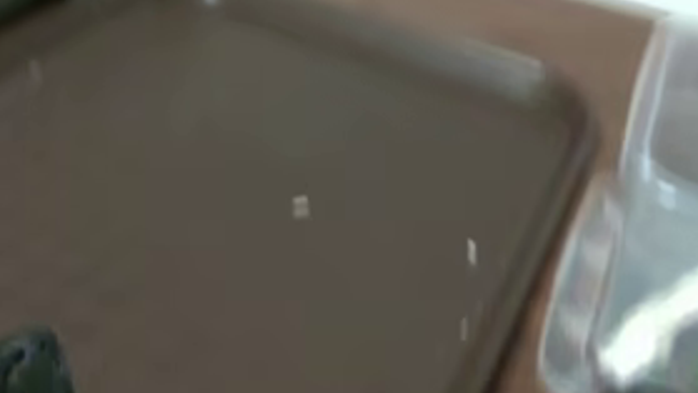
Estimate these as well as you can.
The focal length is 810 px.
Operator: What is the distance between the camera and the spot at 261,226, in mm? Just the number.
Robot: 349
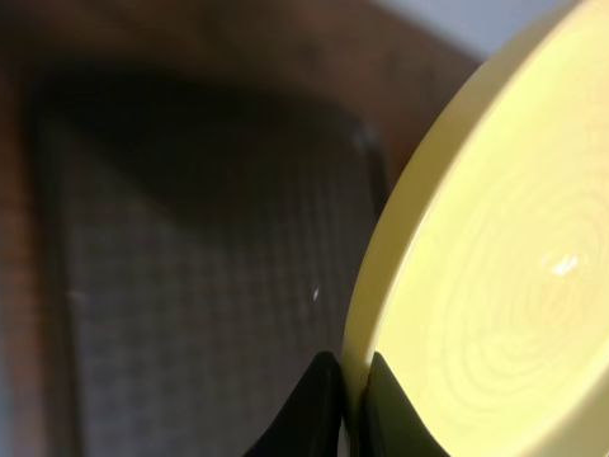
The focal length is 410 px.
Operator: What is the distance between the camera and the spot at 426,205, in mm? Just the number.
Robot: 76
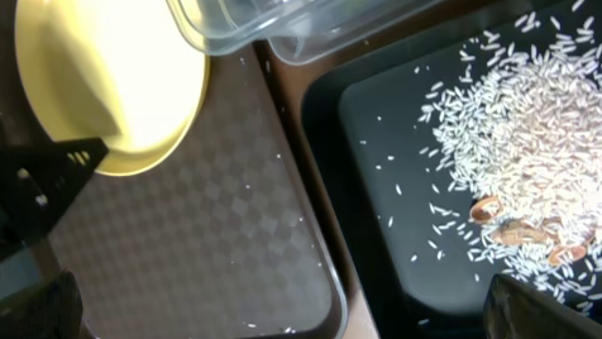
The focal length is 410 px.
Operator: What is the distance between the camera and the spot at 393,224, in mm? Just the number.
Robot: 258
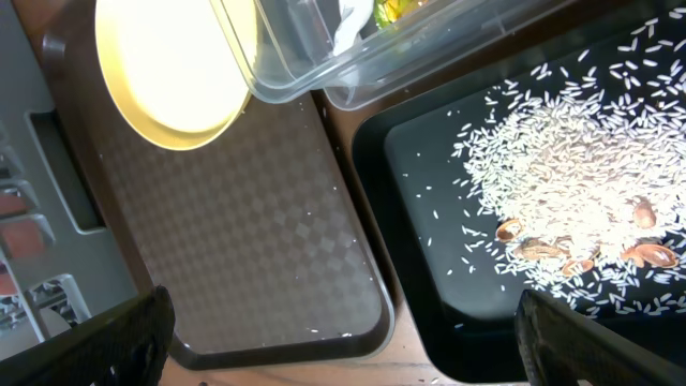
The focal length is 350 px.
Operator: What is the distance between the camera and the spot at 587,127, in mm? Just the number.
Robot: 197
